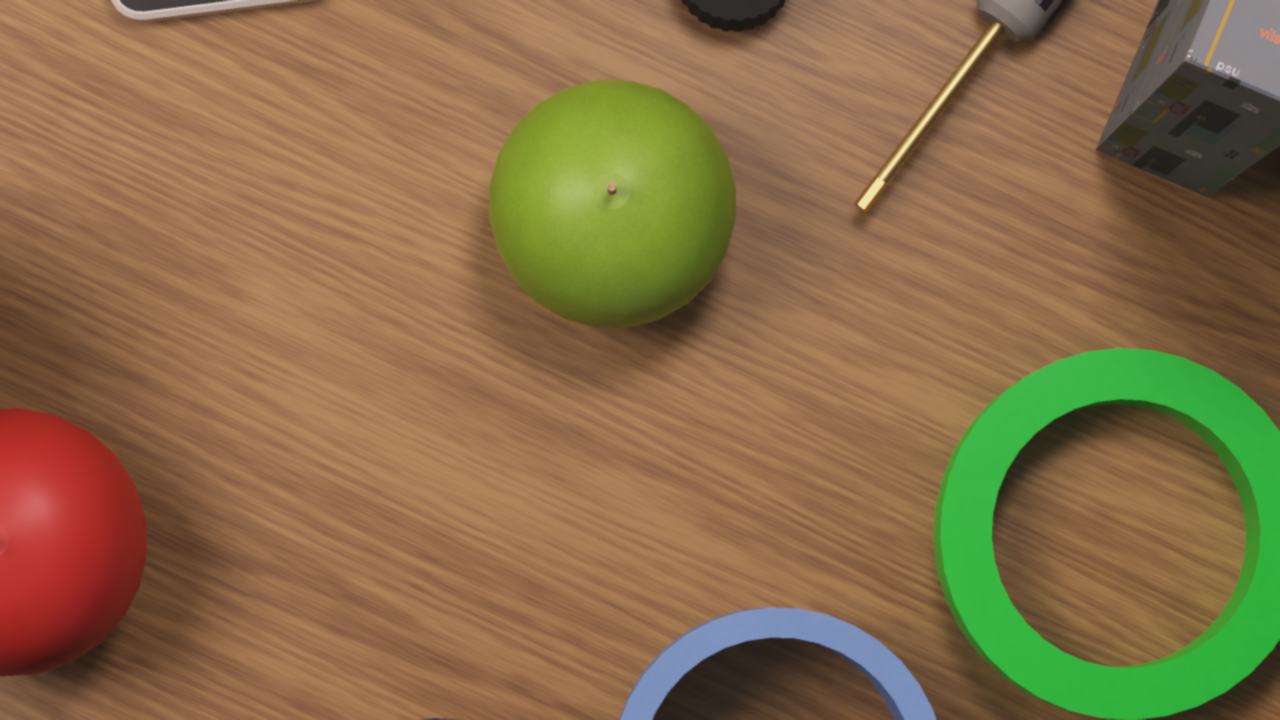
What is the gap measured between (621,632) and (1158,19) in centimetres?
23.3

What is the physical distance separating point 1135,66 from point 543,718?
25.3 cm

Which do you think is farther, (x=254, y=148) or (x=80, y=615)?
(x=254, y=148)

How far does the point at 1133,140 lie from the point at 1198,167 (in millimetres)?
20

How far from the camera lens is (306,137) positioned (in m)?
1.025

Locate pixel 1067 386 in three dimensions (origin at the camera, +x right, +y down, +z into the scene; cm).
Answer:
(12.1, 0.8, 99.6)

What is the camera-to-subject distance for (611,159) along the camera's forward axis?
96.1 centimetres

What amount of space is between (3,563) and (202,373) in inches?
3.90

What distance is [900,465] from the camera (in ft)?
3.343

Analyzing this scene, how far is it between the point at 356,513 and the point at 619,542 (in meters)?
0.077

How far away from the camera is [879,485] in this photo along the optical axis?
1018 millimetres

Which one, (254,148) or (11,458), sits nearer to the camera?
(11,458)

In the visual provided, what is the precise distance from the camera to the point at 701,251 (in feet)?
3.188

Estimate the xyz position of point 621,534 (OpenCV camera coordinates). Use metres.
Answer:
(-0.005, 0.050, 1.017)

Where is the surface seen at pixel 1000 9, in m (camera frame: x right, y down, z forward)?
(0.103, -0.100, 1.007)

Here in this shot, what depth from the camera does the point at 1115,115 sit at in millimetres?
1004

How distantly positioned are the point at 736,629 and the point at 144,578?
0.580 ft

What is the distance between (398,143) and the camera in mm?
1025

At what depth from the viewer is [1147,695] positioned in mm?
990

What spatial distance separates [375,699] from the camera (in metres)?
1.014
